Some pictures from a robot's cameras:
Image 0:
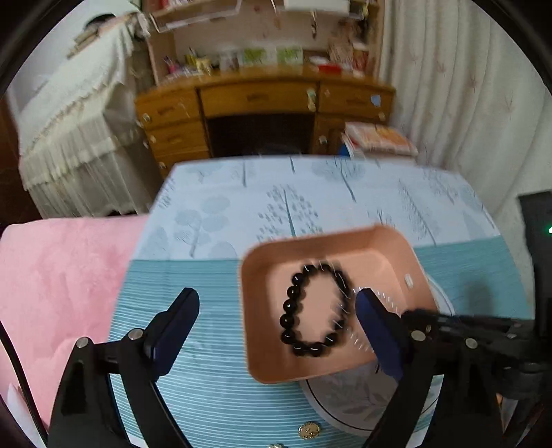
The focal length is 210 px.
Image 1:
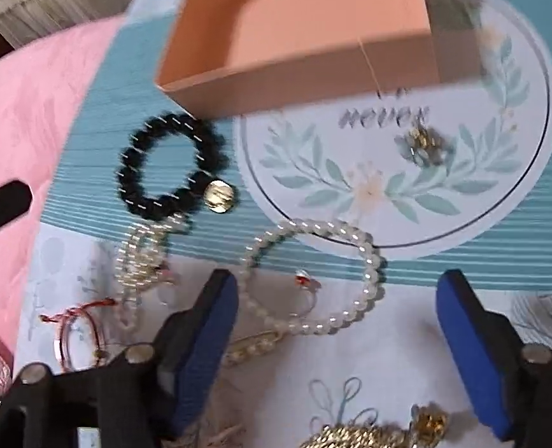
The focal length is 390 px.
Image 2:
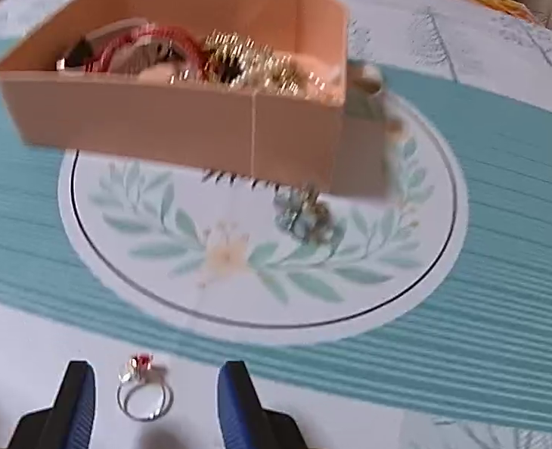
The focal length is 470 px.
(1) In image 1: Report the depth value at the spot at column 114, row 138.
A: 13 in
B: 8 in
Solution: A: 13 in
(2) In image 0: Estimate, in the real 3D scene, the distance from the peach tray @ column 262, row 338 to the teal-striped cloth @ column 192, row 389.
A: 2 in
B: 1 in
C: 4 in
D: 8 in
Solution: C: 4 in
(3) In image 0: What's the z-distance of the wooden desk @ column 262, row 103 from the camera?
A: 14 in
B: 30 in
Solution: B: 30 in
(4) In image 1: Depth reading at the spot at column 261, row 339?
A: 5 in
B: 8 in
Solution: B: 8 in
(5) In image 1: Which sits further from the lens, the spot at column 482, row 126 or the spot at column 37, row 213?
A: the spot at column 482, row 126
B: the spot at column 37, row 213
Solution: B: the spot at column 37, row 213
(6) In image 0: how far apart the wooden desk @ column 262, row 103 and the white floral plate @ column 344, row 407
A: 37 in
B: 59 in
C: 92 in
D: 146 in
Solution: A: 37 in
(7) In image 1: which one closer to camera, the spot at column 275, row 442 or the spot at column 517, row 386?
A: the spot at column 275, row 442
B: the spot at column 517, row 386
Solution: B: the spot at column 517, row 386
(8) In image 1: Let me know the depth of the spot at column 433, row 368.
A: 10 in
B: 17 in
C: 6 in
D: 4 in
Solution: C: 6 in
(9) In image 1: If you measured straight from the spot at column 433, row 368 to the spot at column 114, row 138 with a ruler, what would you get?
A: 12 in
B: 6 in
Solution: A: 12 in
